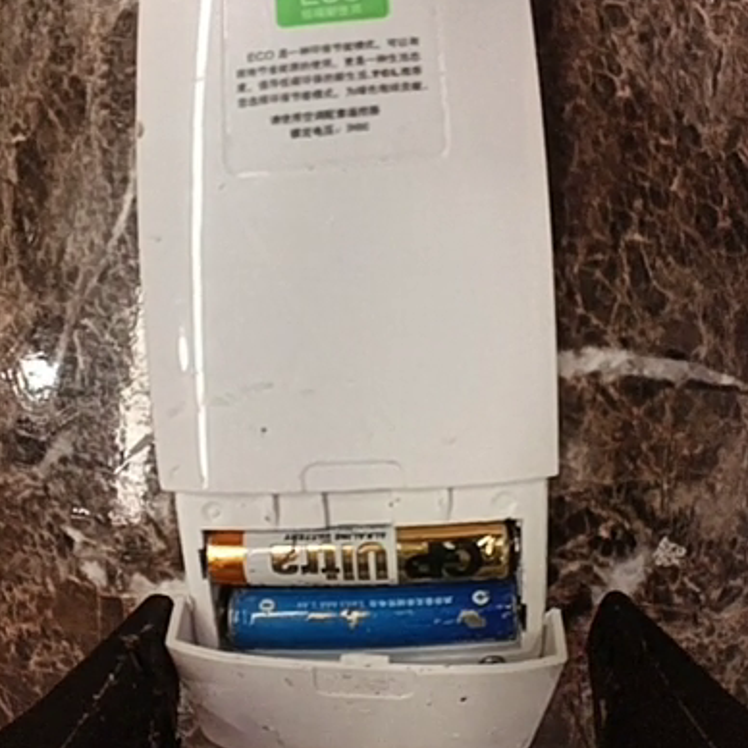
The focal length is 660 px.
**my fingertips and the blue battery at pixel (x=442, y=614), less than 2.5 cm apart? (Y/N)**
Y

